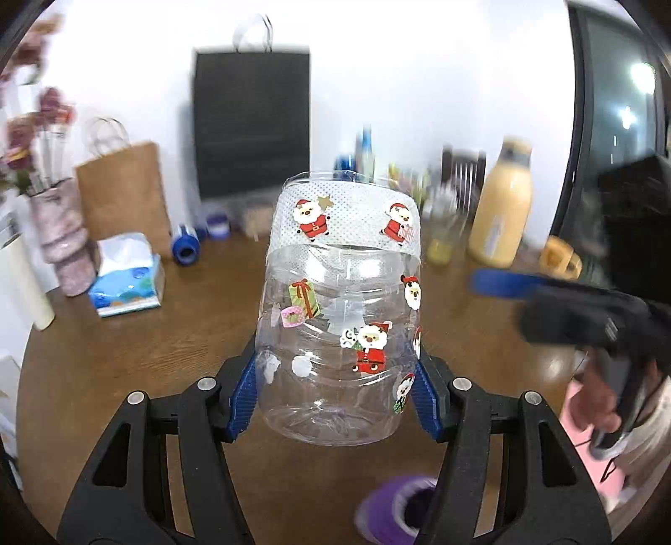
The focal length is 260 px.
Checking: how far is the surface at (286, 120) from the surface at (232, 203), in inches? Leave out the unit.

9.9

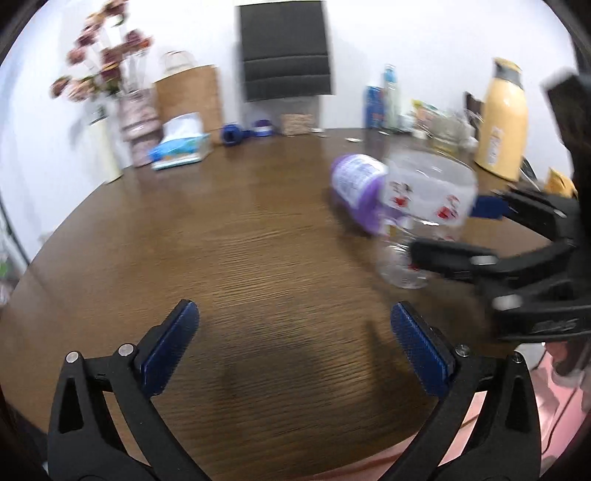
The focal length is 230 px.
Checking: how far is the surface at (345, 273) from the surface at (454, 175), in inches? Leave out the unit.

4.4

